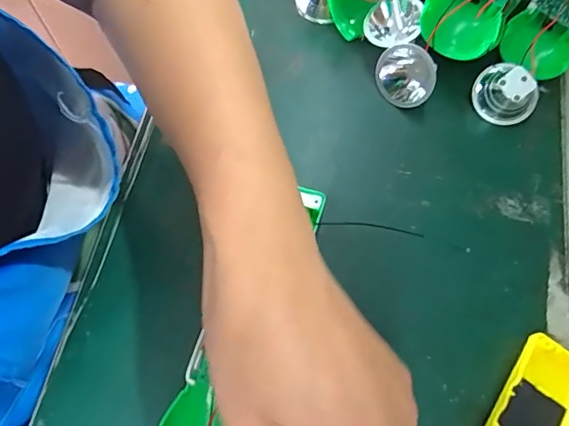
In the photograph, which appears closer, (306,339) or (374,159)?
(306,339)

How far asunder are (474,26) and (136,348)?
0.308 m

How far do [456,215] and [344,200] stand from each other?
0.076 m

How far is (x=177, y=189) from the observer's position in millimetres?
315

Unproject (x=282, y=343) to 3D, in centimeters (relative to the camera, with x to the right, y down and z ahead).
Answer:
(0.0, 4.5, 16.9)

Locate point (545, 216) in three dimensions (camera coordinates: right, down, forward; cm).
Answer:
(17.4, 0.2, 30.7)

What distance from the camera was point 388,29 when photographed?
33.9cm

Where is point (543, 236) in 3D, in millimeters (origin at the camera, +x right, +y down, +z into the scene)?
(170, 15, 303)

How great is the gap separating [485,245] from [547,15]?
0.591ft

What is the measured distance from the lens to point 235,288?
177mm

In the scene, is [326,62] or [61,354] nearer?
[61,354]

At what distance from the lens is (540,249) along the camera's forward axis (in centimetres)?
30.1

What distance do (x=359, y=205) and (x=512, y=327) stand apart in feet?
0.386

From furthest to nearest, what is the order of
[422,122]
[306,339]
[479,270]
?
[422,122] > [479,270] > [306,339]

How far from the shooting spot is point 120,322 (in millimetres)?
290

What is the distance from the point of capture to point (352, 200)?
12.18 inches

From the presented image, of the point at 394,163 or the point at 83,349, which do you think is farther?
the point at 394,163

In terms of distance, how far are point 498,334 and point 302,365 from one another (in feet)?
0.567

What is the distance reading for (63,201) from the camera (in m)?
0.293

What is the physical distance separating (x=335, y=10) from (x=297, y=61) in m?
0.048

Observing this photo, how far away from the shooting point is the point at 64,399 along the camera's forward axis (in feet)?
0.898

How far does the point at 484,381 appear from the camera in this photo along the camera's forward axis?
0.910 ft

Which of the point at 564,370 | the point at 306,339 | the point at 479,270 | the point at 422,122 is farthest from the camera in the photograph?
the point at 422,122
